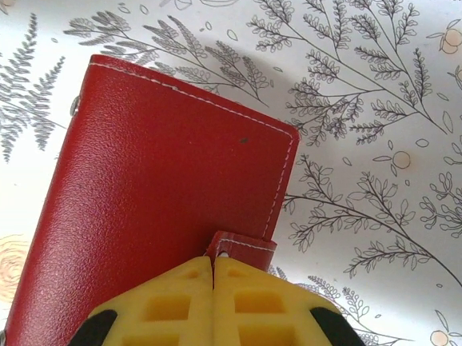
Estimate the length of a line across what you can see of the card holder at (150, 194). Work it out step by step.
Actual span ≈ 7.2 cm
Edges: (47, 197), (267, 267)
Apparent span = √((267 - 47)² + (267 - 197)²) = 231 px
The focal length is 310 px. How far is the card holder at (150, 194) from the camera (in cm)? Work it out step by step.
Distance = focal length · actual span / apparent span = 310 · 7.2 / 231 = 9.7 cm
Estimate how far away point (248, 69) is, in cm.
15.9
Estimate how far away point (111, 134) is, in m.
0.090
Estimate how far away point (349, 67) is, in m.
0.159
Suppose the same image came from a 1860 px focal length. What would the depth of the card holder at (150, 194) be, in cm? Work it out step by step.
Distance = focal length · actual span / apparent span = 1860 · 7.2 / 231 = 58.0 cm
